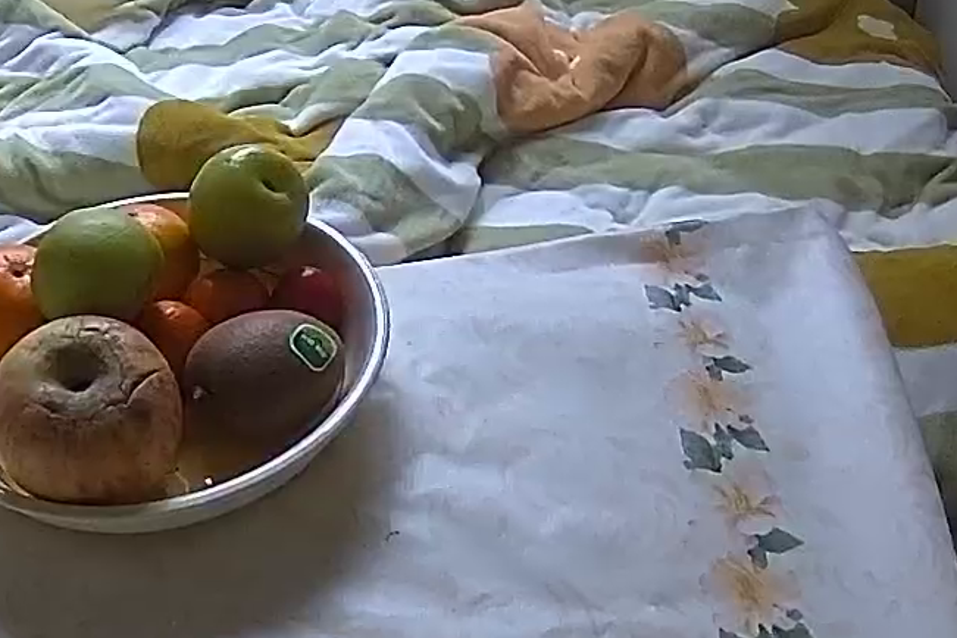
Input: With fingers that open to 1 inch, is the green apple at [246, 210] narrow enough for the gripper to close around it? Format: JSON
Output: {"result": false}
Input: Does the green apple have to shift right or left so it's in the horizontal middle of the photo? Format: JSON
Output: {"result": "right"}
